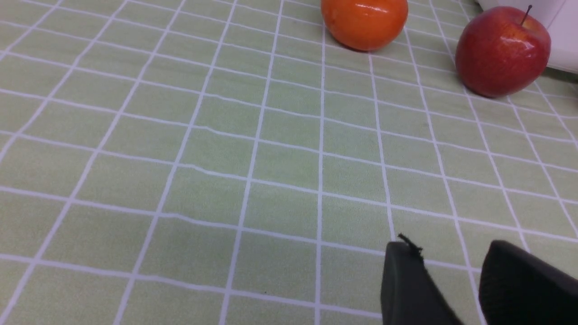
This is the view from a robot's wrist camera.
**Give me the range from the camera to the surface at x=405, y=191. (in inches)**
In camera coordinates, the surface at x=405, y=191 has a depth of 11.2 in.

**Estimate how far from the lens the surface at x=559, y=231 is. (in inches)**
Measured from the camera, the surface at x=559, y=231 is 11.5 in away.

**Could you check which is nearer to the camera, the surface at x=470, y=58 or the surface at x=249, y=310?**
Comparing the surface at x=470, y=58 with the surface at x=249, y=310, the nearer to the camera is the surface at x=249, y=310.

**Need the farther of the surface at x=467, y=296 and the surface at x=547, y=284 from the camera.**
Of the surface at x=467, y=296 and the surface at x=547, y=284, the more remote from the camera is the surface at x=467, y=296.

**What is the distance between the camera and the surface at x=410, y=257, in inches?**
Measured from the camera, the surface at x=410, y=257 is 4.1 in away.

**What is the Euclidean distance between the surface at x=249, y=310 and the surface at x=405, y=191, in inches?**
distance from the surface at x=249, y=310 to the surface at x=405, y=191 is roughly 5.6 in

